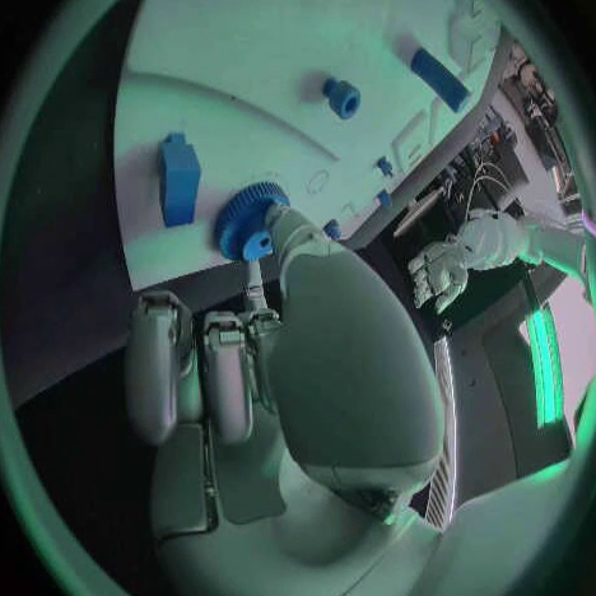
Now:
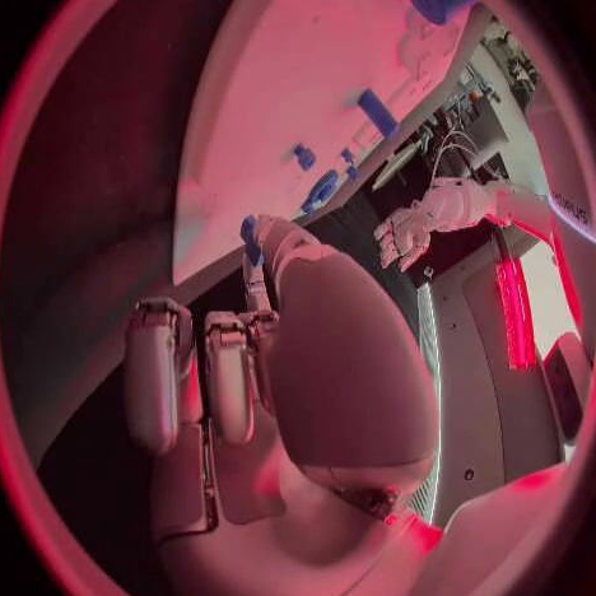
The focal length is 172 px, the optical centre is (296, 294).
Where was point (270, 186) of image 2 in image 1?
[288, 166]
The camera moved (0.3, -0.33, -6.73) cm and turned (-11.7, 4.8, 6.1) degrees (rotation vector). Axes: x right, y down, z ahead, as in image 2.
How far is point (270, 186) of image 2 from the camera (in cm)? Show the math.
Same point in image 1: (288, 166)
Lens distortion: too large to triangulate
Estimated depth ≈ 15.5 cm
